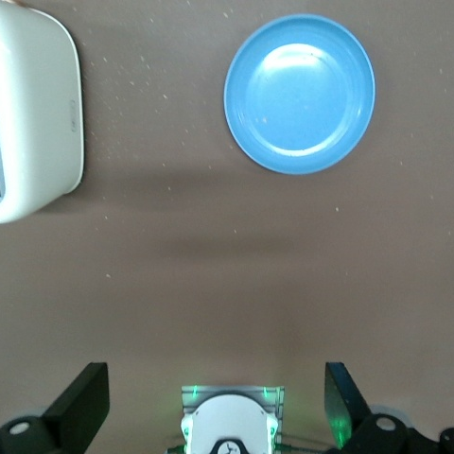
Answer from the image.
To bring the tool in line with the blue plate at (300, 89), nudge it right.
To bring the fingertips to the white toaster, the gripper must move 21 cm left, 16 cm up and 19 cm forward.
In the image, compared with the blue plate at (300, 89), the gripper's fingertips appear lower.
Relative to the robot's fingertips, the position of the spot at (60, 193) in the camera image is higher.
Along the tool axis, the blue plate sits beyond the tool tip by 35 cm.
